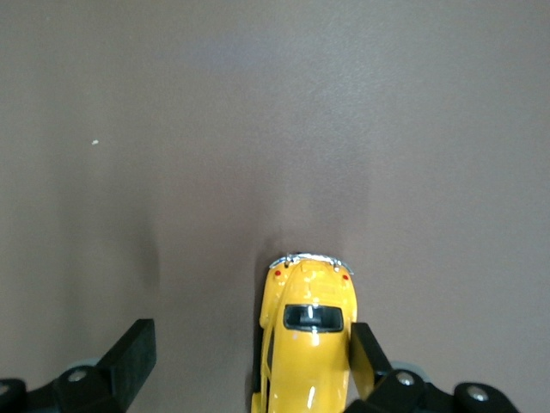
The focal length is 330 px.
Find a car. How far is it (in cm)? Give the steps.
Position in the image: (308, 313)
Edges: (262, 331), (349, 339)
Size in the image = √((349 − 262)² + (339 − 331)²) = 87 px
Actual size ≈ 3.9 cm
Depth = focal length × actual size / size in the image = 330 × 3.9 / 87 = 14.8 cm
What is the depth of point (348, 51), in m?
0.159
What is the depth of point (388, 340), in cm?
17.6
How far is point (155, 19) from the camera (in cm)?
15.4
